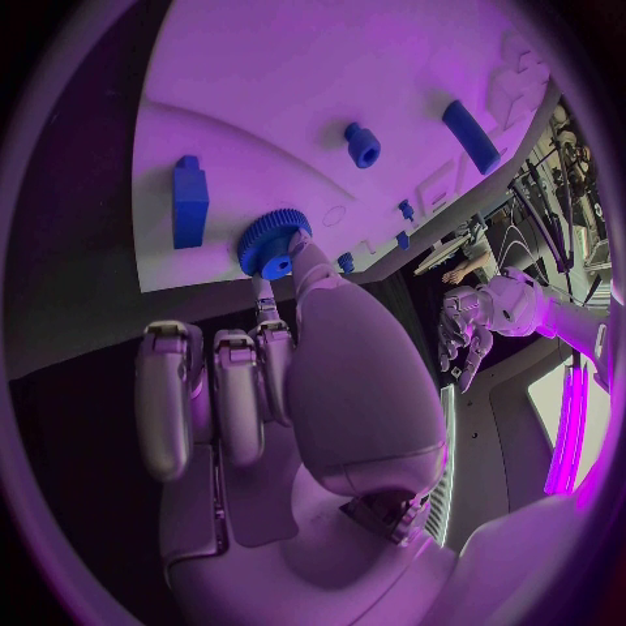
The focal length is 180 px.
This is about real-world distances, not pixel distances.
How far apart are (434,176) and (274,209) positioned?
17.2cm

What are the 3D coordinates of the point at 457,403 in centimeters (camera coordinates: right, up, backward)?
(218.3, -106.3, -188.7)

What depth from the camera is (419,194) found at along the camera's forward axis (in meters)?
0.16

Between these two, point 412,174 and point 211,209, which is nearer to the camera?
point 211,209

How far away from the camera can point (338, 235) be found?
179 mm

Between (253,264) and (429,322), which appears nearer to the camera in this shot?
(253,264)

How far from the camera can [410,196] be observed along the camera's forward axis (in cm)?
16.3

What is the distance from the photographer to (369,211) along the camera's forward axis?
0.528 ft

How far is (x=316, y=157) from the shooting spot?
0.07 metres

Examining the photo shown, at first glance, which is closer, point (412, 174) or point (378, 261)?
point (412, 174)

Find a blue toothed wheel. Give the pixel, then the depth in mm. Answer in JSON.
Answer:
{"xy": [271, 243], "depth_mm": 117}

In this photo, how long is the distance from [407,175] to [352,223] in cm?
6.7

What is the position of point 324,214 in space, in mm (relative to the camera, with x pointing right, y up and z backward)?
(13, 65, -135)

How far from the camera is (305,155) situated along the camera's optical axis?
0.225 ft

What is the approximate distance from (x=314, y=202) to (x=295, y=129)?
0.205 ft

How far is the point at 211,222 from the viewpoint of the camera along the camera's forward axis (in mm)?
87

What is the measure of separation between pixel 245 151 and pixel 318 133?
0.107 ft

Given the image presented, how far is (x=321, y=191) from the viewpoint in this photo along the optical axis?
109mm
